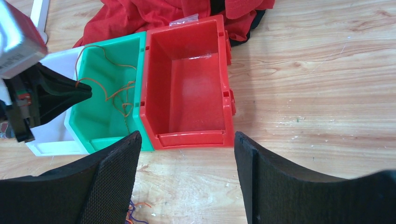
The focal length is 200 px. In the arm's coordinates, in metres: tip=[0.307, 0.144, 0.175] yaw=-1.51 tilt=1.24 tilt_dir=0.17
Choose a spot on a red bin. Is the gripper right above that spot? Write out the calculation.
Red bin: pixel (196, 88)
Where the gripper would land: (224, 160)
Gap right in the image ≈ -0.042 m
Gap up in the image ≈ 0.121 m
Image right, in the arm's axes = (cos(yaw), sin(yaw)) = (cos(-1.51), sin(-1.51)) = (0.061, -0.998)
Image up, in the arm's axes = (-sin(yaw), cos(yaw)) = (0.998, 0.061)
Move = gap right * image right + gap up * image up = -0.042 * (0.061, -0.998) + 0.121 * (0.998, 0.061) = (0.118, 0.049) m
New position = tip + move = (0.307, 0.144) + (0.118, 0.049) = (0.425, 0.193) m
Length of the move = sqrt(0.118^2 + 0.049^2) = 0.128 m
Lined up (within 0.02 m)? 0.128 >= 0.02, so no
